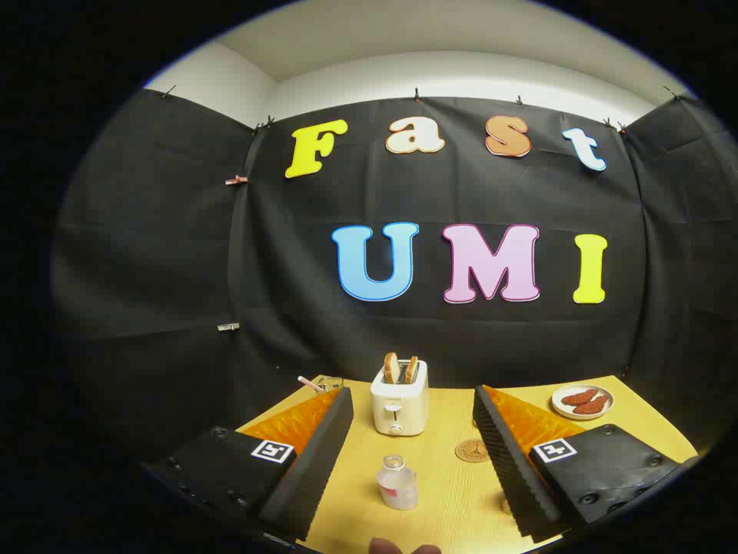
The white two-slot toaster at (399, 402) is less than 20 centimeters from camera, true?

No

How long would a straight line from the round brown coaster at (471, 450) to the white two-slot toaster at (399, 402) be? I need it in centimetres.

20.9 centimeters

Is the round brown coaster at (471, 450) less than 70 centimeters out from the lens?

Yes

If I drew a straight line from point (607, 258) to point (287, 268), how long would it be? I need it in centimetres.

126.3 centimeters

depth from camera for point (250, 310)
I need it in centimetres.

99.4 centimeters

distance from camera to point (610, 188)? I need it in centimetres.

63.4 centimeters

